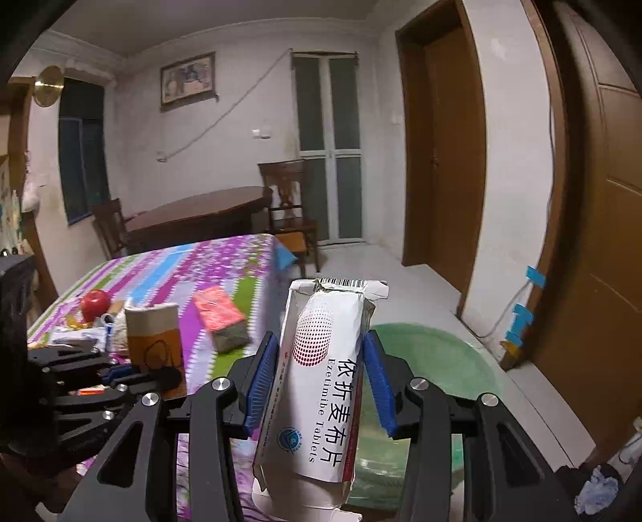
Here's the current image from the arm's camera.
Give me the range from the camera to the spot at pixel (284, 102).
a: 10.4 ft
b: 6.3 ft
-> b: 6.3 ft
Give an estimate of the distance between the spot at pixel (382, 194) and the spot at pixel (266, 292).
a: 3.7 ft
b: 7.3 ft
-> b: 7.3 ft
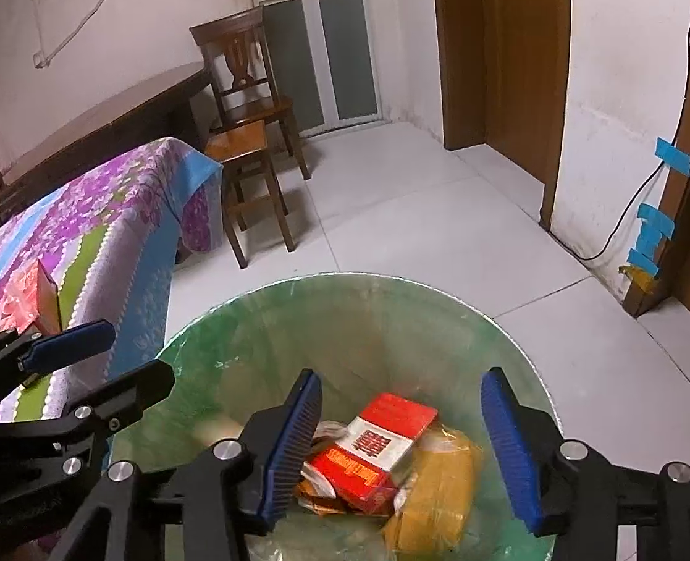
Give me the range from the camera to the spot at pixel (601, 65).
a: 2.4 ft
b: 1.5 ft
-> a: 2.4 ft
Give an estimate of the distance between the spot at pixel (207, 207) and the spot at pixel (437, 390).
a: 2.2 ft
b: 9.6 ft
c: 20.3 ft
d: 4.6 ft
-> a: 2.2 ft
